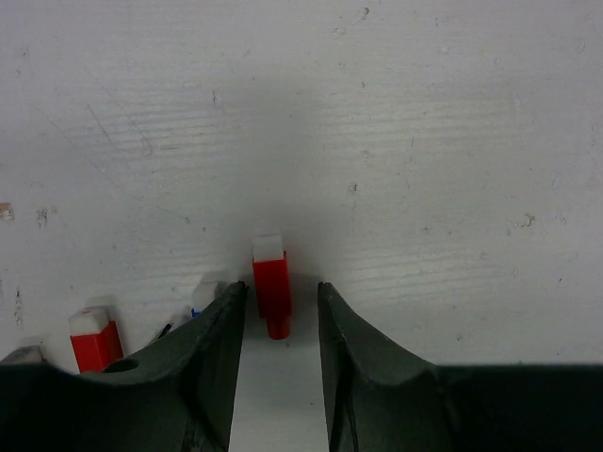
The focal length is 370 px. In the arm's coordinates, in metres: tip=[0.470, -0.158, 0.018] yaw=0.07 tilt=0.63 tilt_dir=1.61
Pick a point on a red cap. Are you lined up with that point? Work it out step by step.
Red cap: at (271, 282)
Spot straight below the gripper: (287, 289)
Error right in the image ≈ -0.006 m
Error up in the image ≈ 0.005 m
Image right, in the arm's axes = (cos(yaw), sin(yaw)) = (cos(0.07), sin(0.07)) = (0.998, 0.070)
Image up, in the arm's axes = (-sin(yaw), cos(yaw)) = (-0.070, 0.998)
Move = error right · image right + error up · image up = -0.006 · (0.998, 0.070) + 0.005 · (-0.070, 0.998) = (-0.006, 0.005) m
Goal = tip + move = (0.470, -0.158) + (-0.006, 0.005) = (0.464, -0.153) m
Length of the move = √((-0.006)² + 0.005²) = 0.008 m
Lined up (within 0.02 m)? 0.008 < 0.02, so yes
